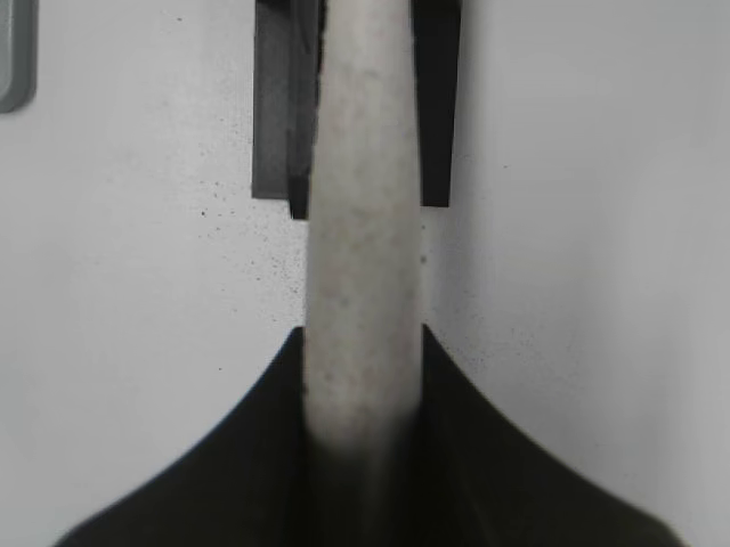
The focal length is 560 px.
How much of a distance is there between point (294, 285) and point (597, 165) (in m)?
0.131

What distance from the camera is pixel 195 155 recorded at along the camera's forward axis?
0.225 m

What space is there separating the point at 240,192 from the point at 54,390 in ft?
0.375

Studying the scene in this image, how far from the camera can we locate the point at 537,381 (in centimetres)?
23.7

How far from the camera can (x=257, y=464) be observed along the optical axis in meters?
0.071

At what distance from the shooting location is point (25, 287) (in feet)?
0.755

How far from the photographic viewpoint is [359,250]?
0.084m

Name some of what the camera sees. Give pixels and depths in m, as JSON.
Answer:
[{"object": "knife", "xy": [363, 228], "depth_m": 0.084}]

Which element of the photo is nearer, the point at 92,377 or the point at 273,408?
the point at 273,408

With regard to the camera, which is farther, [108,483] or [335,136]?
[108,483]

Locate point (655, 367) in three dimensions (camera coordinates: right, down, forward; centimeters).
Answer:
(12.0, 4.8, 23.6)

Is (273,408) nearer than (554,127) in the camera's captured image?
Yes

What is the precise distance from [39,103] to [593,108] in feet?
0.717

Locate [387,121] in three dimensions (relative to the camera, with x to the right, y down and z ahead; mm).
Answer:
(3, -20, 84)

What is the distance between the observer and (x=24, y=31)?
0.216 metres

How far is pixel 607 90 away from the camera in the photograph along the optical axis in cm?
22.2

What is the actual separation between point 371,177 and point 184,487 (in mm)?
48

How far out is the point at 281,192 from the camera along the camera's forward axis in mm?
223
